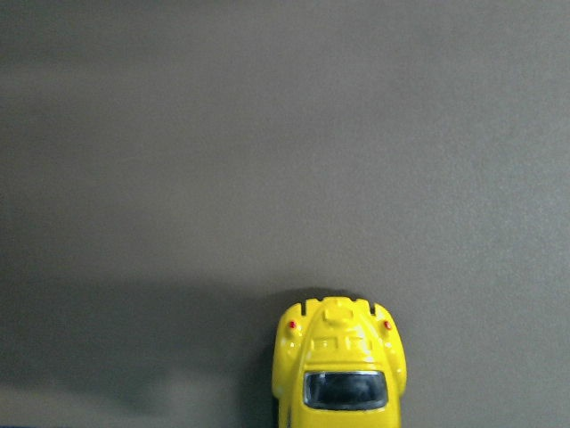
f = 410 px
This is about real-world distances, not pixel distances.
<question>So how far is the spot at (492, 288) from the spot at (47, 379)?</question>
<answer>180 millimetres</answer>
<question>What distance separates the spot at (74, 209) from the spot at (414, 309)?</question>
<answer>135 millimetres</answer>
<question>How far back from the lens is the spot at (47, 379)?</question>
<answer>165 millimetres</answer>
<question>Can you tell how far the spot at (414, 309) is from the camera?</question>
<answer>161 millimetres</answer>
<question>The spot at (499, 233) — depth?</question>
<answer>156 millimetres</answer>
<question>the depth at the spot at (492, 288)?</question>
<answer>160 millimetres</answer>
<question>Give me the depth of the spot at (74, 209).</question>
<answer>154 millimetres</answer>
